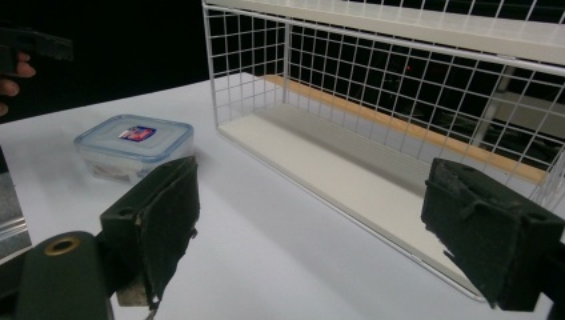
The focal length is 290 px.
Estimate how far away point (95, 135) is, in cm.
35.4
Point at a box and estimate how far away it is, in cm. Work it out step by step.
Position in the image: (136, 147)
Edge pixels: (88, 167), (178, 121)
Apparent size = sqrt((178 - 88)^2 + (167 - 121)^2) = 101 px
True size ≈ 12.1 cm
Distance = focal length * true size / apparent size = 290 * 12.1 / 101 = 34.7 cm
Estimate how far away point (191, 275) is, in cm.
25.6
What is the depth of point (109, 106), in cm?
54.8
